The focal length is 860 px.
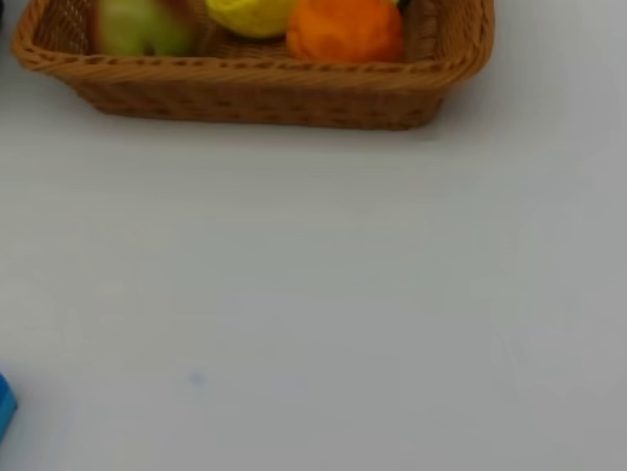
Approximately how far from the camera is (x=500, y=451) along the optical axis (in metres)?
0.402

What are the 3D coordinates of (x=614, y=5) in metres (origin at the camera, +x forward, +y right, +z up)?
(0.631, 0.220, 0.168)

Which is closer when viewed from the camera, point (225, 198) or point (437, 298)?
point (437, 298)

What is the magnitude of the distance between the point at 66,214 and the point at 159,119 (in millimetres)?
95

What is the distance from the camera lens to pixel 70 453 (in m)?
0.414

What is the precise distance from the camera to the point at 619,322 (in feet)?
1.463

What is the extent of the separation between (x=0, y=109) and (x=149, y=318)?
21.9 centimetres

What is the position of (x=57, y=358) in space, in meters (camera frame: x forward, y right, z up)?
(0.449, -0.132, -0.063)

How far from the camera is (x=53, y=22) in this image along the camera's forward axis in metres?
0.558

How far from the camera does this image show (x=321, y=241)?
0.494 metres

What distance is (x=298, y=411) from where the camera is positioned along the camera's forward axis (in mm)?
421

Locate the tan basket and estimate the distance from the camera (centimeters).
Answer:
(266,92), 52.0 centimeters

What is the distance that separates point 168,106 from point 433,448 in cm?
27.7

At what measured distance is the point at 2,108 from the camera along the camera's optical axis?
58.8 cm

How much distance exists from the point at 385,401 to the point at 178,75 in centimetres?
22.2

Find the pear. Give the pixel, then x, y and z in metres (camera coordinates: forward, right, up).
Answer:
(143, 15), at (0.523, -0.103, 0.134)

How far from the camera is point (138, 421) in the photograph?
423 mm

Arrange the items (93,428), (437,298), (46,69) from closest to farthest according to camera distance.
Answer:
(93,428)
(437,298)
(46,69)

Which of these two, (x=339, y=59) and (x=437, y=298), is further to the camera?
(x=339, y=59)
